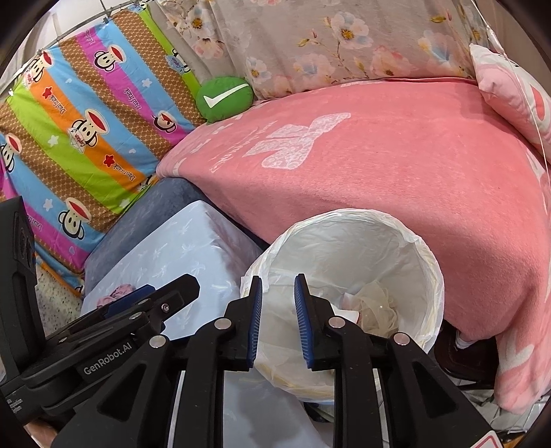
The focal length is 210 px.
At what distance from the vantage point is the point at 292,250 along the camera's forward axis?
32.8 centimetres

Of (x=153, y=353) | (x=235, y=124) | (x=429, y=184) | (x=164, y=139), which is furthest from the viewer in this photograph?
(x=164, y=139)

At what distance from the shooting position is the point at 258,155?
1.586 feet

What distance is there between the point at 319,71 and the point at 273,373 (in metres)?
1.038

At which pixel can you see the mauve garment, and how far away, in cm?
(119, 291), 38.6 cm

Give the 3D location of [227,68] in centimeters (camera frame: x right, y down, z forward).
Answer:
(-29.9, -98.2, 97.6)

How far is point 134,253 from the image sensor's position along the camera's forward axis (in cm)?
55.3

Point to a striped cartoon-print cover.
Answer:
[86,131]

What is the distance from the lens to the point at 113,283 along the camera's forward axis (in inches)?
19.49

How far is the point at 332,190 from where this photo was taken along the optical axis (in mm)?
317

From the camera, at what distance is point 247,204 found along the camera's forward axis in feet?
1.776

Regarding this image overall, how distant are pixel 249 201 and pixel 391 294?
37.6 cm

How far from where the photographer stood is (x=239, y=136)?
28.05 inches

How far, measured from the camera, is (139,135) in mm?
881

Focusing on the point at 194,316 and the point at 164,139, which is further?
the point at 164,139

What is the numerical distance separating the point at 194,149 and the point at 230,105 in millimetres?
420

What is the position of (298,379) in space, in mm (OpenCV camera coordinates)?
(22, 151, 179)

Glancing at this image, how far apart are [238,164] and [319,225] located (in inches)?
11.39

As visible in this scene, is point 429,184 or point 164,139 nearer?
point 429,184
